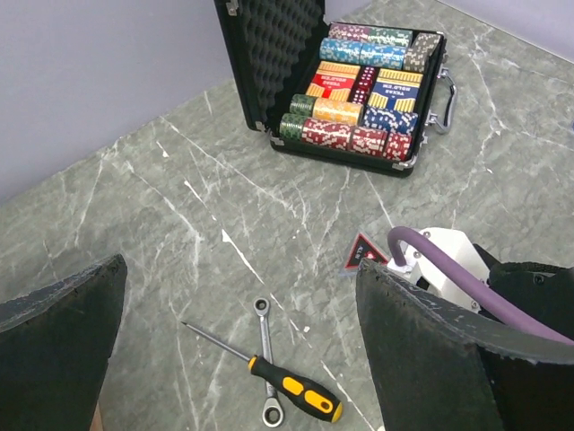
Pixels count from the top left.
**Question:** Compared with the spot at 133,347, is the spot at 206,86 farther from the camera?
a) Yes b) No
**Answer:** a)

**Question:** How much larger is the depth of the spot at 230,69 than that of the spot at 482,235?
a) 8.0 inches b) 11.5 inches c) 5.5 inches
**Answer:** a)

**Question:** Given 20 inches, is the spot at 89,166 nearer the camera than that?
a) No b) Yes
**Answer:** a)

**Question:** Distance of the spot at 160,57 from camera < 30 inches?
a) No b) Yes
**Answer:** b)

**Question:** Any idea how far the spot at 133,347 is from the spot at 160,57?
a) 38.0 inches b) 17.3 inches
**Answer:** b)

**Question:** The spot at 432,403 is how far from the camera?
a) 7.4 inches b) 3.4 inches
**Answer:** b)

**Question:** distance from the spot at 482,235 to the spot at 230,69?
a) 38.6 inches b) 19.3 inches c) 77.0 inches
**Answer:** b)

